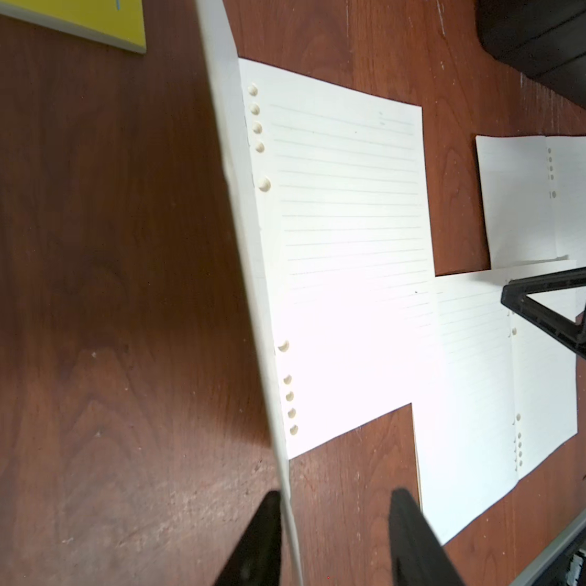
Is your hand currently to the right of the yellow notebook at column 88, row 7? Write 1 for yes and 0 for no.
1
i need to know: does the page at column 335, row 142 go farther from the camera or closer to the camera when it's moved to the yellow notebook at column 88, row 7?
closer
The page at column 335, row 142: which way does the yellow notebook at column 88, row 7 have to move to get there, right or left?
right
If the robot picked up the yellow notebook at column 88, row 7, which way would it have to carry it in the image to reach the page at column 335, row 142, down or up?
down
